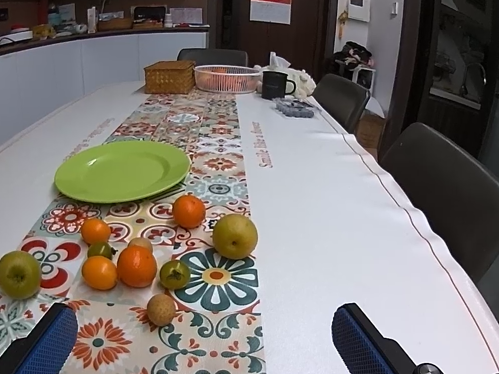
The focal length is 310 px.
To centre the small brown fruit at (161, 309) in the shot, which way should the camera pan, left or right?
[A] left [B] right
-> [A] left
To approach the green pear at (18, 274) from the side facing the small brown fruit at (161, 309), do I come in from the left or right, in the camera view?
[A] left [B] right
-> [B] right
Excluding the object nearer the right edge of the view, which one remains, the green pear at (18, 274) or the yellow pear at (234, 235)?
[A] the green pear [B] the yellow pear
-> [A] the green pear
